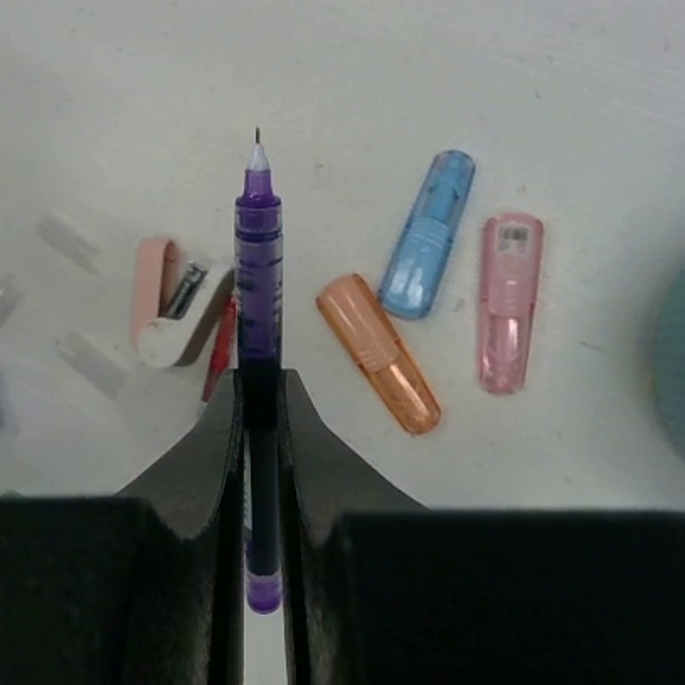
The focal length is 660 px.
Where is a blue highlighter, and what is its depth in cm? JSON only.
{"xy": [416, 268], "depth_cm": 31.9}
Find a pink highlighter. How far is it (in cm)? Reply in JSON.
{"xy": [514, 234], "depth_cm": 31.0}
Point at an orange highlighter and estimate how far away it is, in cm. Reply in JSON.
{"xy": [349, 305], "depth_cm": 32.6}
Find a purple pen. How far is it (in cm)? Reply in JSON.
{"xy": [260, 243], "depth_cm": 12.5}
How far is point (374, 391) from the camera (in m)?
0.333
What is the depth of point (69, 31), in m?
0.392
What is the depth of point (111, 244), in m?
0.374
